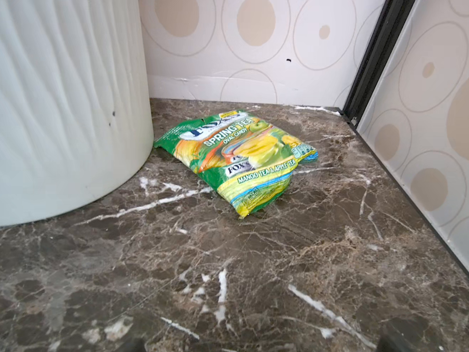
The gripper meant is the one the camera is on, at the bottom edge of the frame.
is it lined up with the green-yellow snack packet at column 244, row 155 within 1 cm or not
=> No
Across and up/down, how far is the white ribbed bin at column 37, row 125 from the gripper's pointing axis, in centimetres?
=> Left 14.2 cm and up 6.5 cm
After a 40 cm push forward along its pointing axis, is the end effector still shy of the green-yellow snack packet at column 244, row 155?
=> No
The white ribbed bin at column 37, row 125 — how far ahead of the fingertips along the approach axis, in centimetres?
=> 10.0 cm
